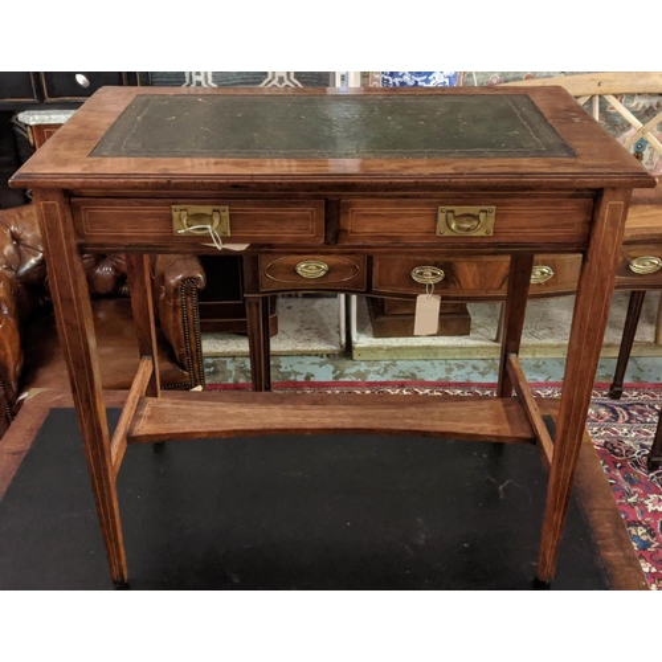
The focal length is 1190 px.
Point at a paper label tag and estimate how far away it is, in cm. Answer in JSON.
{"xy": [231, 246], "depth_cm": 153.8}
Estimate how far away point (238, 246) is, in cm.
153.9
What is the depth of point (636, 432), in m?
2.570
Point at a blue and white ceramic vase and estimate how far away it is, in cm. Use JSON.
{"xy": [420, 78], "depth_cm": 262.7}
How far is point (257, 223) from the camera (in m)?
1.520
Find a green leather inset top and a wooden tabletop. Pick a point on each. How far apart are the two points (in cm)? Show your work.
Green leather inset top: pixel (332, 126), depth ~ 165.0 cm
Wooden tabletop: pixel (329, 139), depth ~ 159.3 cm
Offset in the image plane ~ 2.8 cm
Depth offset = 165.0 - 159.3 = 5.7 cm
Total distance = sqrt(offset in the image plane**2 + depth offset**2) = sqrt(2.8**2 + 5.7**2) = 6.4 cm
